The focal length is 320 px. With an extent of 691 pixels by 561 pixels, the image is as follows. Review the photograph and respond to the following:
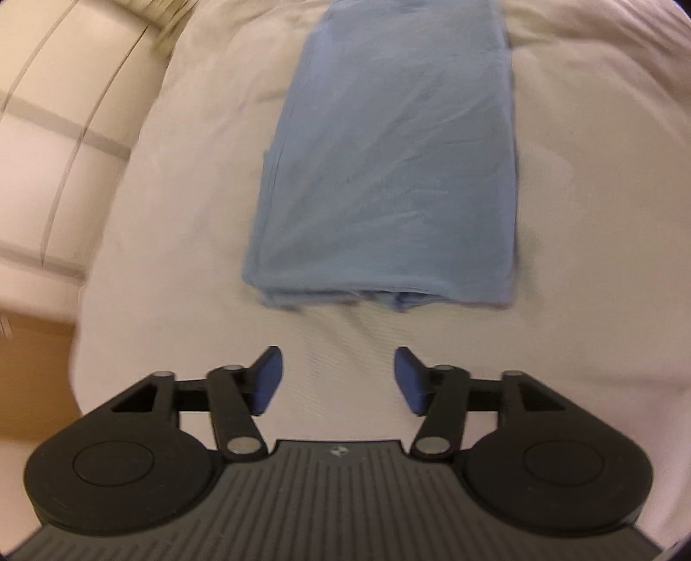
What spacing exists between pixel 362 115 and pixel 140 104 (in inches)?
82.13

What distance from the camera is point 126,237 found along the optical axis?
61.0cm

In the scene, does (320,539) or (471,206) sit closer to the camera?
(320,539)

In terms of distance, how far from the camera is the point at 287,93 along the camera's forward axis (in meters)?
0.372

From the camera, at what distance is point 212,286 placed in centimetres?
35.1

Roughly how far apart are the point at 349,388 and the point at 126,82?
2.288 meters

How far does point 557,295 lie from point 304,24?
55.4 cm

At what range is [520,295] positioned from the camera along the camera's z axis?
0.552 feet

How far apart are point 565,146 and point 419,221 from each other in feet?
0.381

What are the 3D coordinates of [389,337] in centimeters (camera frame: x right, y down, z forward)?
(3.2, 3.9, 21.5)

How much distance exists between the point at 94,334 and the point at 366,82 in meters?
0.789

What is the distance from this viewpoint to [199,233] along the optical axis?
400 millimetres

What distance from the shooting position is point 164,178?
21.95 inches

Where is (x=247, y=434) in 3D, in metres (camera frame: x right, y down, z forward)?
(-0.022, 0.036, 0.066)

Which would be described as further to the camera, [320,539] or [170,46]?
[170,46]

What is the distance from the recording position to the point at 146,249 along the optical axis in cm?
50.1

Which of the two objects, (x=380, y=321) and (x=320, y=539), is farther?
(x=380, y=321)

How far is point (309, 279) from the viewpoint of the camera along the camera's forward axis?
0.268 meters

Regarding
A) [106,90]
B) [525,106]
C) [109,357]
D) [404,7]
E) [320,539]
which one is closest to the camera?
[320,539]

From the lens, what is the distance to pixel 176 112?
67.2 cm

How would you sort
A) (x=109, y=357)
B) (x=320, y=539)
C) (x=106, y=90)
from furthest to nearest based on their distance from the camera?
(x=106, y=90)
(x=109, y=357)
(x=320, y=539)

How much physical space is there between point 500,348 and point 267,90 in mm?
455

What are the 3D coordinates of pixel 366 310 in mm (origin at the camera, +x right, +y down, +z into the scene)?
(17, 22, 231)
